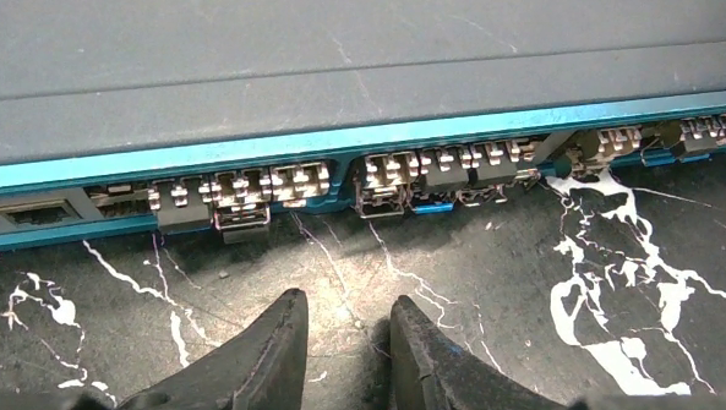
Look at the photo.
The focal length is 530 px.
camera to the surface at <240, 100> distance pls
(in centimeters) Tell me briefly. Estimated at 12.4 centimetres.
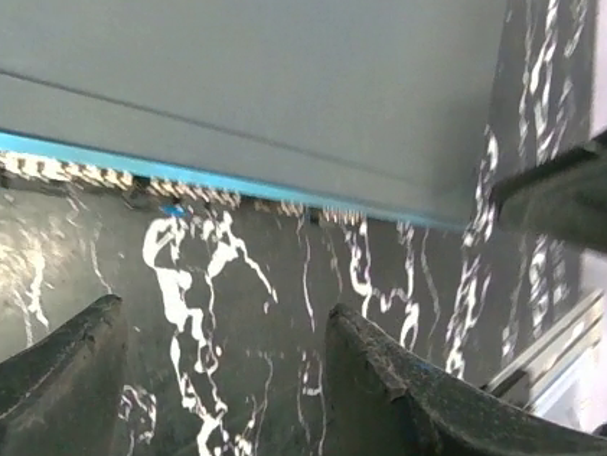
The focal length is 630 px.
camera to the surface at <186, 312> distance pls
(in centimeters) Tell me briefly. Estimated at 27.8 centimetres.
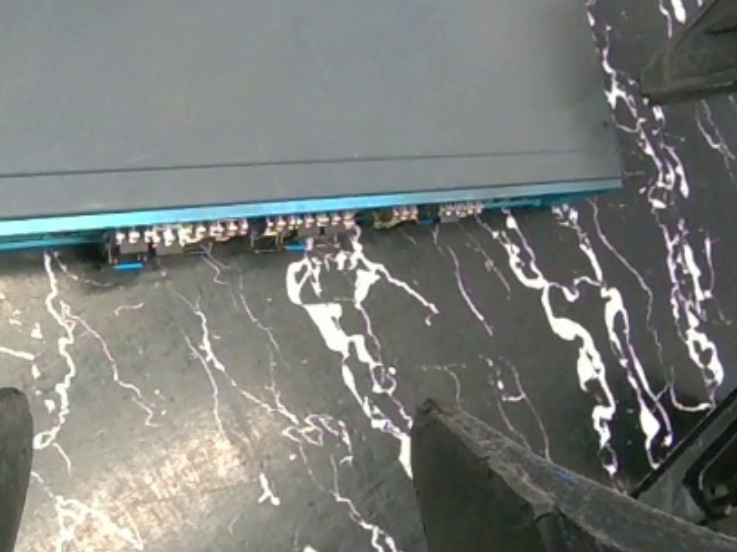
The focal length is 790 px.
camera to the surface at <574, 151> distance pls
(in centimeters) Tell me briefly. Estimated at 44.0 centimetres.
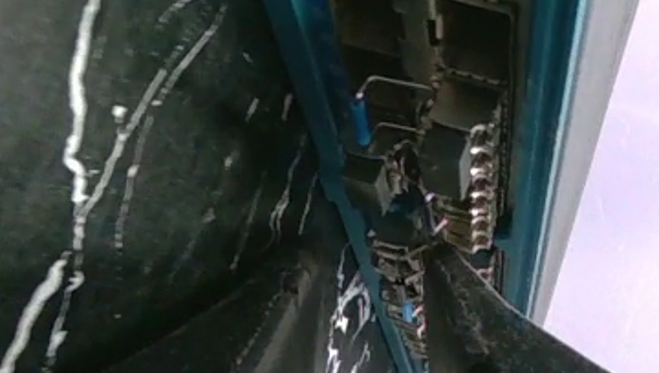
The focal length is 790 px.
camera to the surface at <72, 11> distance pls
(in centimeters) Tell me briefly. Estimated at 7.5 centimetres.
